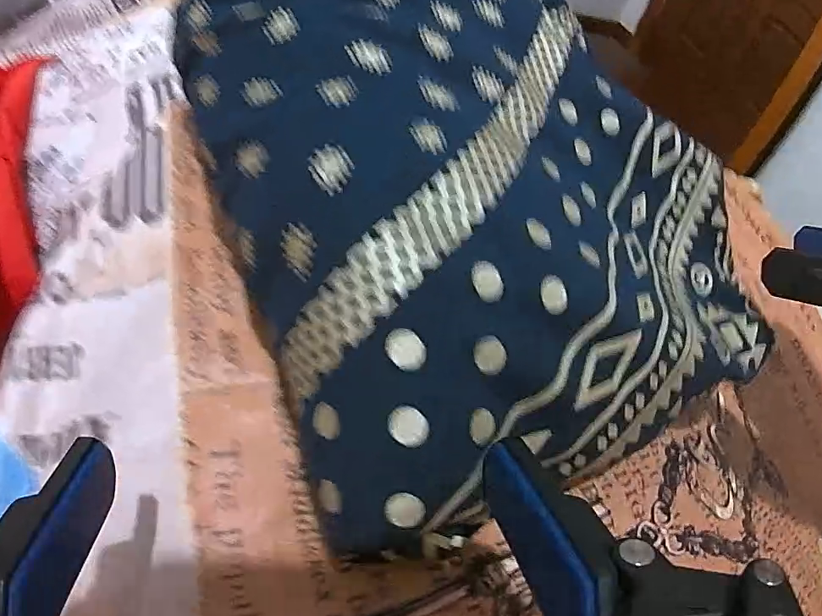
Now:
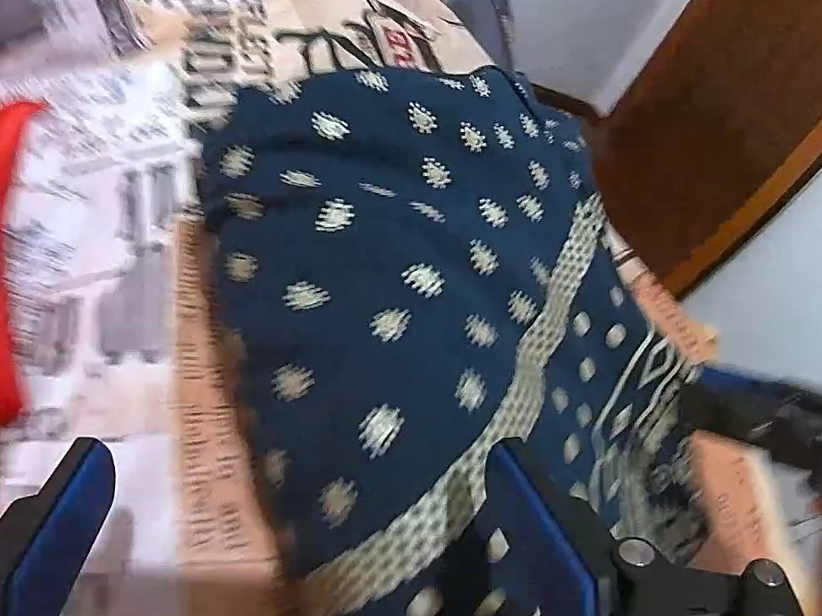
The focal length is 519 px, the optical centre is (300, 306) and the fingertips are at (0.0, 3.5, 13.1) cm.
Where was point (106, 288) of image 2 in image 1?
[110, 172]
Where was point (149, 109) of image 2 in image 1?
[145, 35]
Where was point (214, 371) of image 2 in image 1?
[210, 220]
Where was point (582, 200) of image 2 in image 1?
[548, 9]
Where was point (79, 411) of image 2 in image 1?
[86, 274]
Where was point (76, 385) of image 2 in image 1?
[83, 250]
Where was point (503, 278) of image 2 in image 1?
[462, 64]
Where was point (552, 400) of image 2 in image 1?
[540, 166]
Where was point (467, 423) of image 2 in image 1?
[428, 161]
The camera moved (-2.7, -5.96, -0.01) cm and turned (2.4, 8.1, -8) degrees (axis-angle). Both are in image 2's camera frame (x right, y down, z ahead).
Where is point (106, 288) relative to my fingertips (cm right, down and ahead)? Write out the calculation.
Match in image 1: (110, 172)
Lens distortion: too large to triangulate
Depth by eye ~ 22.8 cm
Right of the camera ~ -9.0 cm
Down from the camera ~ -0.8 cm
Offset = (right, down, depth) - fingertips = (-9.0, -0.8, 22.8) - (0.0, 3.5, 13.1) = (-9.0, -4.3, 9.7) cm
Between the fingers? no
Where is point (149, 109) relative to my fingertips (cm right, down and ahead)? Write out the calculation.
Match in image 1: (145, 35)
Lens distortion: too large to triangulate
Depth by eye ~ 29.0 cm
Right of the camera ~ -9.2 cm
Down from the camera ~ -11.9 cm
Offset = (right, down, depth) - fingertips = (-9.2, -11.9, 29.0) - (0.0, 3.5, 13.1) = (-9.2, -15.4, 15.9) cm
Between the fingers? no
